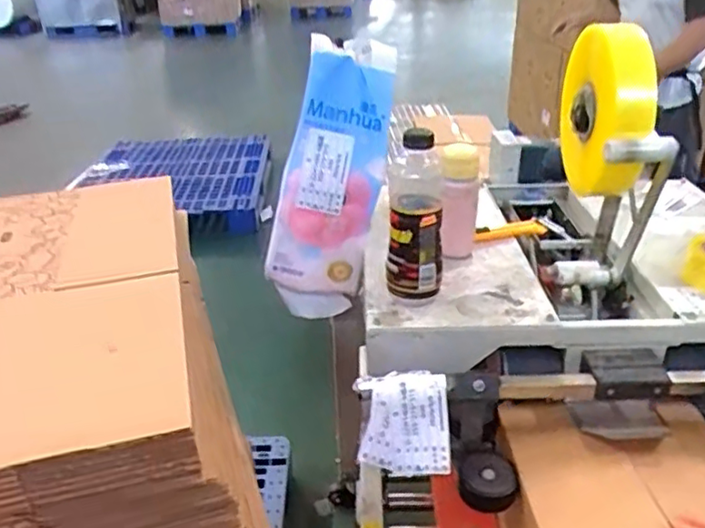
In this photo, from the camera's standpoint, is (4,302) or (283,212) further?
(283,212)

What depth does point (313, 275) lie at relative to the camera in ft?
3.515

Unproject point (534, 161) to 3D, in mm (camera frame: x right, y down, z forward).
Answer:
(384, -216, 1319)

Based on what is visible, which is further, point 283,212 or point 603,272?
point 283,212

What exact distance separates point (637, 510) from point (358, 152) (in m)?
0.645

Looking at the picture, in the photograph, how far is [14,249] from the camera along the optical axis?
77.7cm

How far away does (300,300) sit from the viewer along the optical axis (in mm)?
1093

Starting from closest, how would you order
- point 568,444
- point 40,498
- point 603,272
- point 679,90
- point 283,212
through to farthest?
point 40,498, point 568,444, point 603,272, point 283,212, point 679,90

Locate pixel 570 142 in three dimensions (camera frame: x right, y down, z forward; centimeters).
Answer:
(32.6, -18.2, 93.8)

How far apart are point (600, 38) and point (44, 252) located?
760mm

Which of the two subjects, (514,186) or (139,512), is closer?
(139,512)

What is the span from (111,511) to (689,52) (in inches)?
98.93

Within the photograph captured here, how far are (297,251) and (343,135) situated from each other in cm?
20.7

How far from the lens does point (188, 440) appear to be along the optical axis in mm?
516

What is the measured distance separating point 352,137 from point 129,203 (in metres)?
0.375

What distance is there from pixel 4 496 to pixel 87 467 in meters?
0.064

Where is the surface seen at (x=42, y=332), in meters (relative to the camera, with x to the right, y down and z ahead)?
(-0.312, 0.069, 0.628)

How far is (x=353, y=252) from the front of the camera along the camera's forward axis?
104.1 cm

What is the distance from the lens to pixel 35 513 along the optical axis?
51.0cm

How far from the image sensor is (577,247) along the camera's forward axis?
1081 millimetres

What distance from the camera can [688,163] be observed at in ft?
7.827

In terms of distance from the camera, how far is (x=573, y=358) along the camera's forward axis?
855mm

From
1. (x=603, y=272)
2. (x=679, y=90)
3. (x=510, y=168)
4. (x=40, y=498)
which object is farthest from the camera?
(x=679, y=90)
